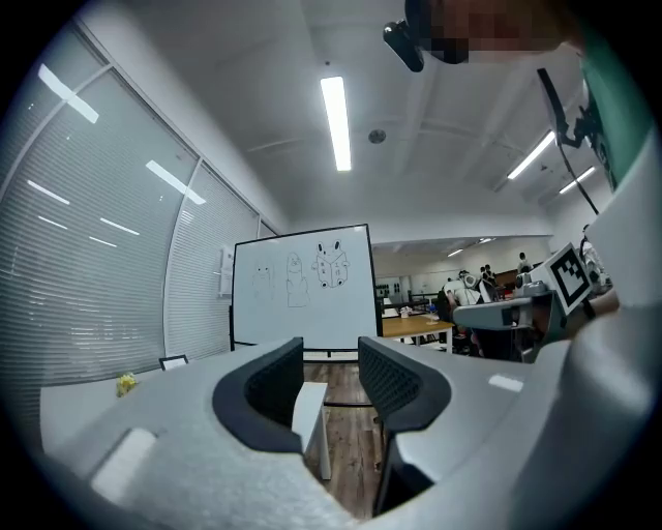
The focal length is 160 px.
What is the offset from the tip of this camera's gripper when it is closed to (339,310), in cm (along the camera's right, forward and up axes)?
(6.0, 95.6, -27.6)

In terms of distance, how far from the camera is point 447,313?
5.704 ft

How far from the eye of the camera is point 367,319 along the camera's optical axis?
1017 millimetres

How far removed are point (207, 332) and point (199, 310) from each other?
0.711ft

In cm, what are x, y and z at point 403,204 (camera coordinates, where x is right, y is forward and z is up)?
(161.7, 311.5, 129.2)

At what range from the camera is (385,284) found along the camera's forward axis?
4.580 m

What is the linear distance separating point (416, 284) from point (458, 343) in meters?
2.895

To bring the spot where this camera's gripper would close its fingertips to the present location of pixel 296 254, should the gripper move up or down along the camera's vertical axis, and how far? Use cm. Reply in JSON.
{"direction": "up", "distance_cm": 12.6}

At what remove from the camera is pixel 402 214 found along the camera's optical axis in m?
3.070

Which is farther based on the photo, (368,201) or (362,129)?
(368,201)

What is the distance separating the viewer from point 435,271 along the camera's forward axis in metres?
4.490

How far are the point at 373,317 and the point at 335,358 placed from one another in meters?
2.117

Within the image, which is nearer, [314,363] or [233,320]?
[233,320]

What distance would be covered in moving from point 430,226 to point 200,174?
3789 millimetres

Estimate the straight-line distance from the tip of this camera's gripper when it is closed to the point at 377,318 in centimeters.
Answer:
100.4

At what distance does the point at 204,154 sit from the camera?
3.367ft

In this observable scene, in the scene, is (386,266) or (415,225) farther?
(386,266)

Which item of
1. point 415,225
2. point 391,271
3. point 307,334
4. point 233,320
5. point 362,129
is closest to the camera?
point 307,334

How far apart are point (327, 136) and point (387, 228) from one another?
2030 millimetres

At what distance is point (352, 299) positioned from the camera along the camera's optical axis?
106.5cm

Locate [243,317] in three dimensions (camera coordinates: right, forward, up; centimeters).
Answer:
(-73.7, 119.1, -46.2)

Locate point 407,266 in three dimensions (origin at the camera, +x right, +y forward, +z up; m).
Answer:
(2.437, 4.647, -0.106)

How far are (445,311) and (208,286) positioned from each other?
8.909ft

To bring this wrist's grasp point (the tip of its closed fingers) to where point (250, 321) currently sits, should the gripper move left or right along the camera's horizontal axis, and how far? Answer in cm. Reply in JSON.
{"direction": "left", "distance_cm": 66.7}

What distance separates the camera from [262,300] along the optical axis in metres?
1.188

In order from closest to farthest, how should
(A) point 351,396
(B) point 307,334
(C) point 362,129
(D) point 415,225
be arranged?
(B) point 307,334
(A) point 351,396
(C) point 362,129
(D) point 415,225

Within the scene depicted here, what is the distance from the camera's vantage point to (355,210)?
127.45 inches
